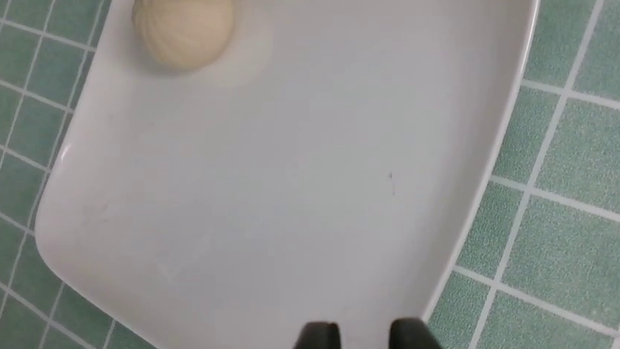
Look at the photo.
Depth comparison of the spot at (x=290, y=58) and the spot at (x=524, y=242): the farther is the spot at (x=290, y=58).
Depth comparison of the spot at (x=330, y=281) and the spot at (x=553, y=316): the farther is the spot at (x=330, y=281).
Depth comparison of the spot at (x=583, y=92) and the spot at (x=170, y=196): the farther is the spot at (x=170, y=196).
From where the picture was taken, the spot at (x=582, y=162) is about 25.6 cm away.
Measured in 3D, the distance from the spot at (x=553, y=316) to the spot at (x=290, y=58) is 17.6 cm.
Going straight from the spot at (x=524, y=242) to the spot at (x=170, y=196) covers 19.4 cm.
